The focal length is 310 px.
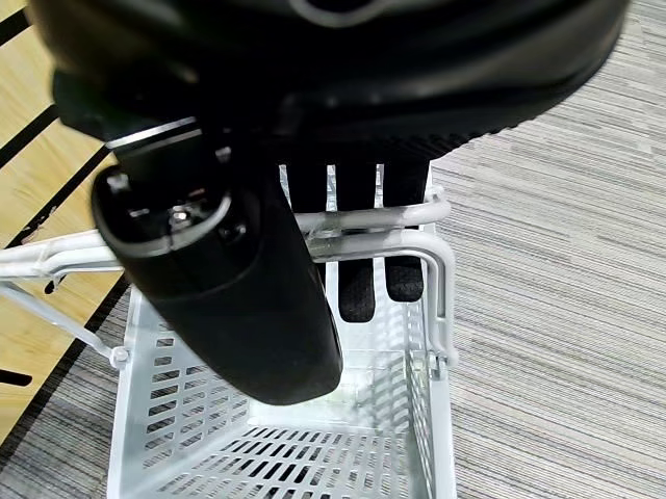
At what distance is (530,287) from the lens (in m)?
0.703

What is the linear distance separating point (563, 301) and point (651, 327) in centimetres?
17.9

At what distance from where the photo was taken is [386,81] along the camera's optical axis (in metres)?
0.049

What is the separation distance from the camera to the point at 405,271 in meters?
0.121

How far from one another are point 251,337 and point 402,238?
0.057 meters

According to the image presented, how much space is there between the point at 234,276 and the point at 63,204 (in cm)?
55.0

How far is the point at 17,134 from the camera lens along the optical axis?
37.5cm

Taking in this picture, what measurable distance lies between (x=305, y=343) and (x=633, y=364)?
0.821m

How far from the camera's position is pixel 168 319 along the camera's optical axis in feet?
0.221

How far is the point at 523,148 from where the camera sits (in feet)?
3.082

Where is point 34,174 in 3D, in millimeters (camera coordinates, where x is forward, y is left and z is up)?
(408, 390, 112)

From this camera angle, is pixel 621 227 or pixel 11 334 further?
pixel 621 227

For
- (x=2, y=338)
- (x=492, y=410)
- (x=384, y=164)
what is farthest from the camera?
(x=492, y=410)

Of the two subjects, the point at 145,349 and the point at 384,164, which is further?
the point at 145,349

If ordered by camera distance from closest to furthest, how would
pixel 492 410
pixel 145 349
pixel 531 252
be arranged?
pixel 145 349 → pixel 492 410 → pixel 531 252

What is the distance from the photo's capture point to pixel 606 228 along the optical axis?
31.07 inches

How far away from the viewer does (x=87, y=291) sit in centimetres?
53.7

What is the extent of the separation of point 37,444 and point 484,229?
101.8 centimetres

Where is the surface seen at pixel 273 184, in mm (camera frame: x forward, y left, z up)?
(65, 12, 16)

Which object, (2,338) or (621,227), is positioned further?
(621,227)

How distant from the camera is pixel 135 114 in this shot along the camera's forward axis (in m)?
0.052

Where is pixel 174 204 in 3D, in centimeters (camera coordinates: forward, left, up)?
(5.8, 2.9, 1.0)

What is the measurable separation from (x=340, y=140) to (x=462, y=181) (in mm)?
908
